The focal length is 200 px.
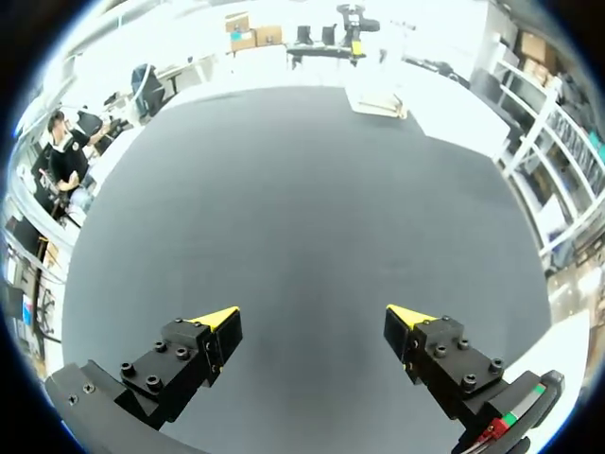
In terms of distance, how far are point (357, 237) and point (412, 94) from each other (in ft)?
1.833

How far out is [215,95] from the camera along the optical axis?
561 millimetres

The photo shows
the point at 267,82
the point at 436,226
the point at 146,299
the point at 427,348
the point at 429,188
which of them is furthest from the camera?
the point at 267,82

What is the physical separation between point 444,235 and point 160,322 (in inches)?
18.38

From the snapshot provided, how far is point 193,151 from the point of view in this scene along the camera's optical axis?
1.233 ft

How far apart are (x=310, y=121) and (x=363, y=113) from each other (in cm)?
16.6

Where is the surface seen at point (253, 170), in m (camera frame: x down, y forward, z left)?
(-0.117, 0.341, 0.106)

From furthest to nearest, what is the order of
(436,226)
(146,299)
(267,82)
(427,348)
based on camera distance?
(267,82) > (436,226) > (146,299) > (427,348)

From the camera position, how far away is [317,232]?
0.284m

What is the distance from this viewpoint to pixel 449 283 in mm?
249

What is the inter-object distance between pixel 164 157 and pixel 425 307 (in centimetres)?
61.8

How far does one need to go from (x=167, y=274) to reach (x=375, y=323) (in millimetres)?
301

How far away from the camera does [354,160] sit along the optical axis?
0.363 m

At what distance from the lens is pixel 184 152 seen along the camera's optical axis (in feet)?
1.236

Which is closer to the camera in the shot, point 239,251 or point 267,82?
point 239,251

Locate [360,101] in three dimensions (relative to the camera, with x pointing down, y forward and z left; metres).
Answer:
(-0.372, 0.457, -0.134)

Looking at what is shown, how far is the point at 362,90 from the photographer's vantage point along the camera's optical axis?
17.00 inches

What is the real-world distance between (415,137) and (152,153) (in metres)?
0.711

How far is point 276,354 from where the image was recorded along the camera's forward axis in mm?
203

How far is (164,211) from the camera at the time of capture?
0.295m

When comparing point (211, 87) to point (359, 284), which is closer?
point (359, 284)

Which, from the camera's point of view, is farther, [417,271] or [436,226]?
[436,226]

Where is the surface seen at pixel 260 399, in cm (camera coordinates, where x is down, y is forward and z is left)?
(19.4, 17.2, 6.1)
